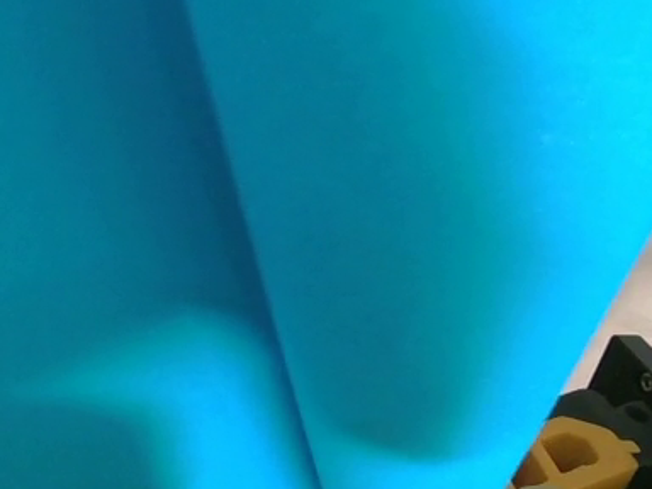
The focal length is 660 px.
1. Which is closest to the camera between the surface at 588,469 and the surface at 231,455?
surface at 231,455
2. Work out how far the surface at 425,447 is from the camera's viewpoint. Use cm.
9.9
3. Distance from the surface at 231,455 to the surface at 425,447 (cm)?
2.9
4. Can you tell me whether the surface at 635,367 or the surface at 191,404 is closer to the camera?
surface at 191,404
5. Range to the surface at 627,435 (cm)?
14.7
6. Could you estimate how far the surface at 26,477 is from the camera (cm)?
8.0
